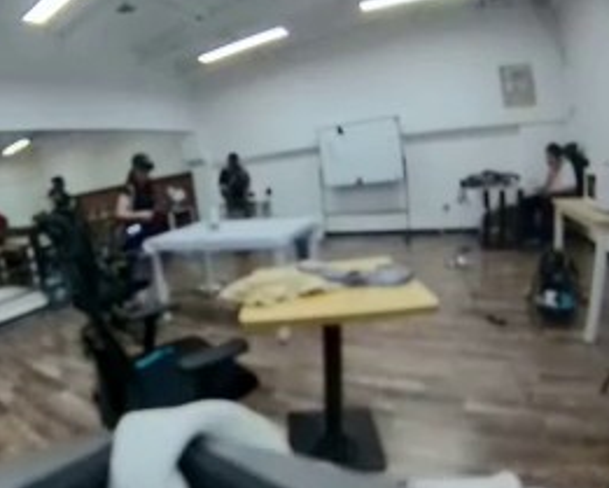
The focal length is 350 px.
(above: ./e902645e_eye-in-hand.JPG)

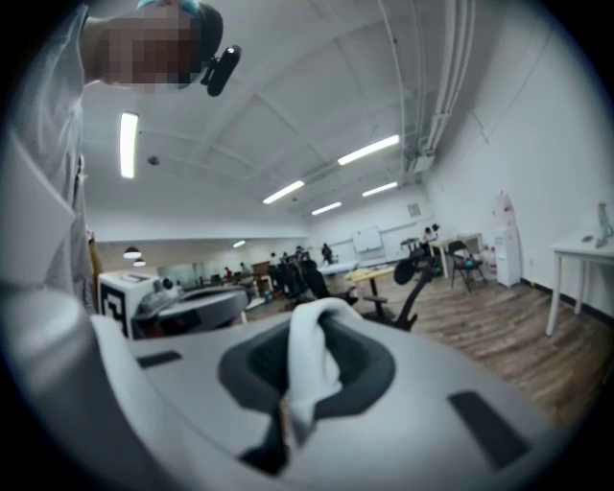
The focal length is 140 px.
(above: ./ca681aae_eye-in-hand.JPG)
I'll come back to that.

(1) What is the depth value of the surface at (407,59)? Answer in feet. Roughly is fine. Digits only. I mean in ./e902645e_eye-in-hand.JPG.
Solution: 17
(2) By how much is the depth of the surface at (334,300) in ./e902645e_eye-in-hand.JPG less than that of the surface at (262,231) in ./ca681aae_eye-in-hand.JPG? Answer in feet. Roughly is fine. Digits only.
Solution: 13
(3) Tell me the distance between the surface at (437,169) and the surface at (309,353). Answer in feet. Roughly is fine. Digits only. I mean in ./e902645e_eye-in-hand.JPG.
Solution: 13
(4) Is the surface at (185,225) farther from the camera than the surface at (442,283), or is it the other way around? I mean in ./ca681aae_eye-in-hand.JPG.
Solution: surface at (185,225)
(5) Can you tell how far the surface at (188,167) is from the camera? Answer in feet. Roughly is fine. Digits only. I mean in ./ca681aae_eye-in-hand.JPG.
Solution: 9
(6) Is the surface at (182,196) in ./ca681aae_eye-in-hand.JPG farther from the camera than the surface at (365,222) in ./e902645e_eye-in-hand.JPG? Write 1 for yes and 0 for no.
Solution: 0
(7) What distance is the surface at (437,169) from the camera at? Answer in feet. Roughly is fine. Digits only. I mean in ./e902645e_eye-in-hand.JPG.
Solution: 18
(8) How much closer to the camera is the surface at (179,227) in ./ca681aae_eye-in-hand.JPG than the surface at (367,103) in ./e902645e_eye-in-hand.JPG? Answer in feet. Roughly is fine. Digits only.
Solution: 9
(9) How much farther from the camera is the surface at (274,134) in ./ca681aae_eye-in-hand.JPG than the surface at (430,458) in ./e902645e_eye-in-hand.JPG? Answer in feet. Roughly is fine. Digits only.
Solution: 4
